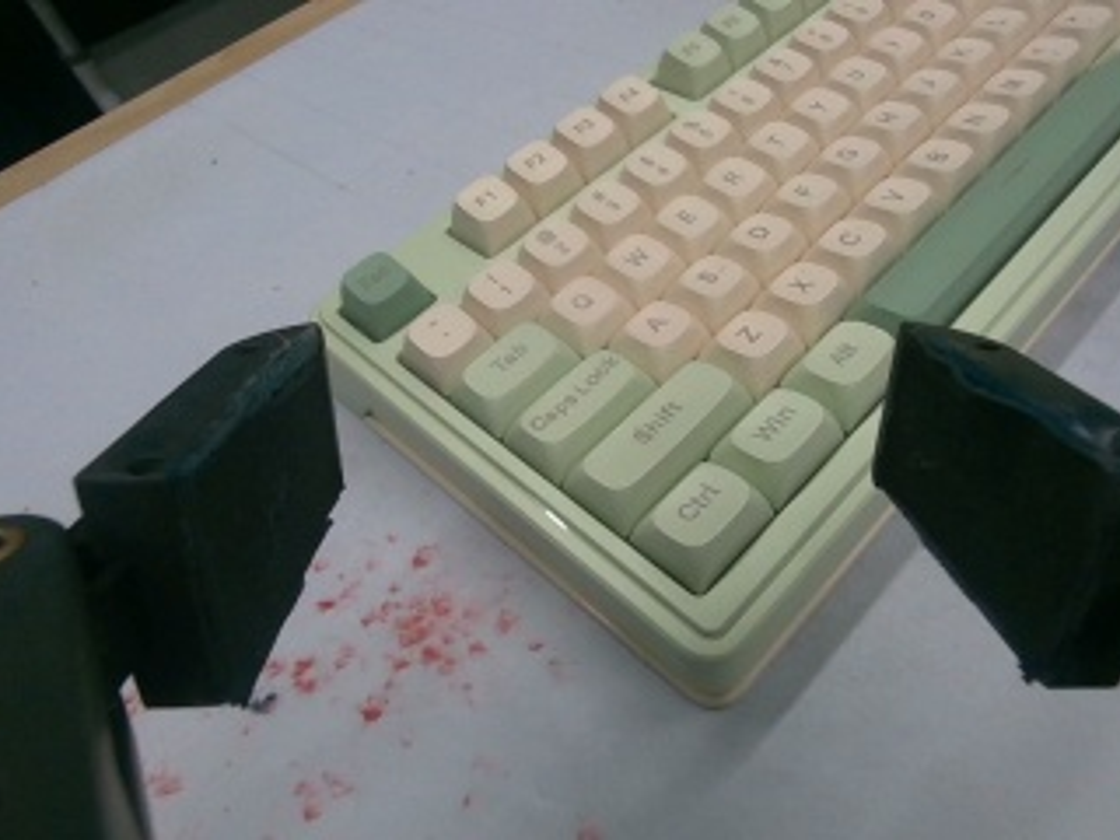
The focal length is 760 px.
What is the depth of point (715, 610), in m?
0.136
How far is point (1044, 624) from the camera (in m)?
0.079
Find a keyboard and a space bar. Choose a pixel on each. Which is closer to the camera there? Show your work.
Keyboard: pixel (873, 166), depth ~ 19.3 cm
Space bar: pixel (974, 236), depth ~ 17.3 cm
Compare the depths: 17.3 < 19.3
Answer: space bar
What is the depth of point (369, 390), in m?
0.188
